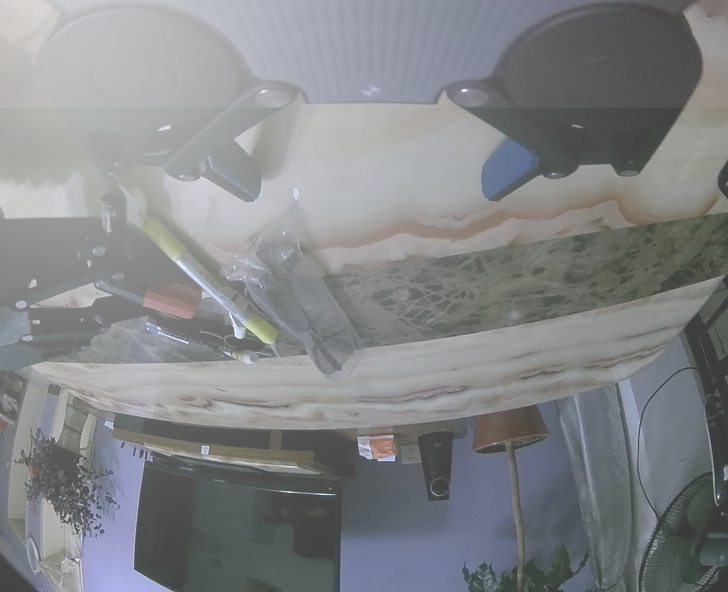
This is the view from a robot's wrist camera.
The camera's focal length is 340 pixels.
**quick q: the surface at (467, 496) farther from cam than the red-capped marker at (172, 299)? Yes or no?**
yes

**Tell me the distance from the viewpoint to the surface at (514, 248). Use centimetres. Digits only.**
19.2

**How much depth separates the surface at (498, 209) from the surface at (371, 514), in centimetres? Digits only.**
97.6

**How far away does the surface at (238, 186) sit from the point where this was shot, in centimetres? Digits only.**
11.9

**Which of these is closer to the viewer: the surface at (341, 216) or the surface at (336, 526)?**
surface at (341, 216)

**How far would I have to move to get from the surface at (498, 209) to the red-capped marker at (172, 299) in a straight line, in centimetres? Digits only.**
20.4

